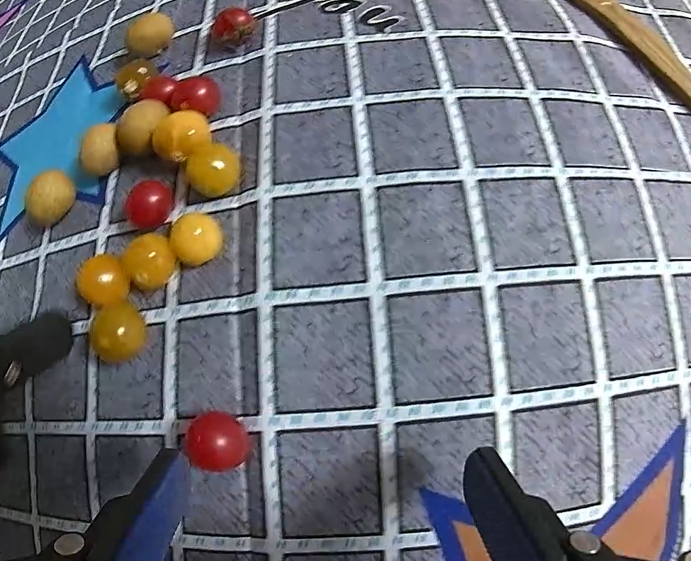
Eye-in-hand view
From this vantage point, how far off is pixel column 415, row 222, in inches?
The depth is 6.2 inches.
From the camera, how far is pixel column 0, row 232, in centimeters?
Depth: 18.7 centimeters.
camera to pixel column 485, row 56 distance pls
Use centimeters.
About 18.1 centimeters.
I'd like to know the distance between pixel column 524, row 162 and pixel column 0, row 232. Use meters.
Estimated: 0.264 meters.
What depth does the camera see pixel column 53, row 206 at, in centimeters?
16.7 centimeters.
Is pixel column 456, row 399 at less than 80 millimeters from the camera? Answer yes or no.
No.
